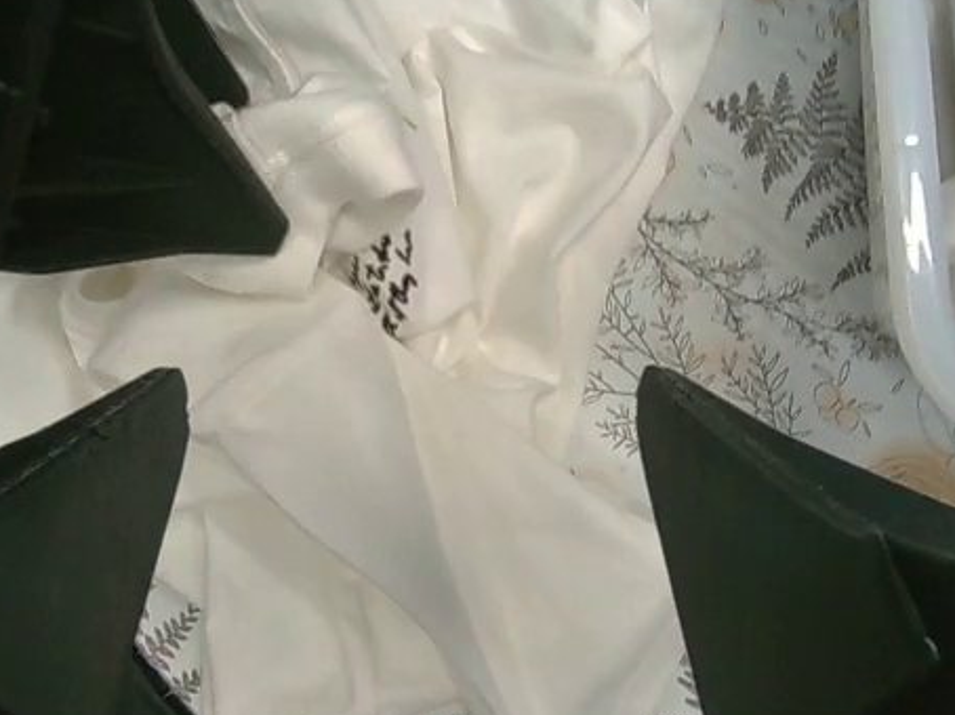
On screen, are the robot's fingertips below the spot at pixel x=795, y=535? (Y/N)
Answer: N.
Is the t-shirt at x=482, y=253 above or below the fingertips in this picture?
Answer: Above.
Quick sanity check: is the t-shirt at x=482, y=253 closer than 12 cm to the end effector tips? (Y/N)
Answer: N.
